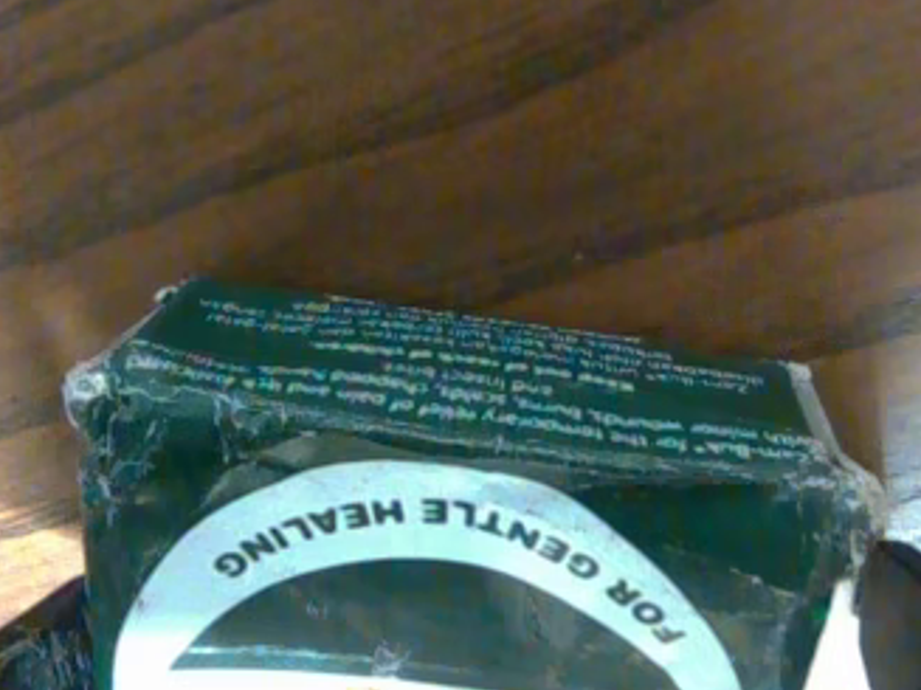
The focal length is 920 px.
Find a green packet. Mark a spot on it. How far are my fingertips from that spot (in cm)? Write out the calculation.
Where the fingertips would meet: at (471, 647), depth ≈ 9.5 cm
Green packet: at (477, 539), depth ≈ 7.2 cm
Forward = object depth - fingertip depth = 7.2 - 9.5 = -2.3 cm
Right of the fingertips ≈ 0.1 cm
Down from the fingertips ≈ -1.7 cm
Distance = √(forward² + right² + down²) = √((-2.3)² + 0.1² + (-1.7)²) = 2.9 cm
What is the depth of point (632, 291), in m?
0.090
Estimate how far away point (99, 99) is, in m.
0.089
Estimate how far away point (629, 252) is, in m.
0.089
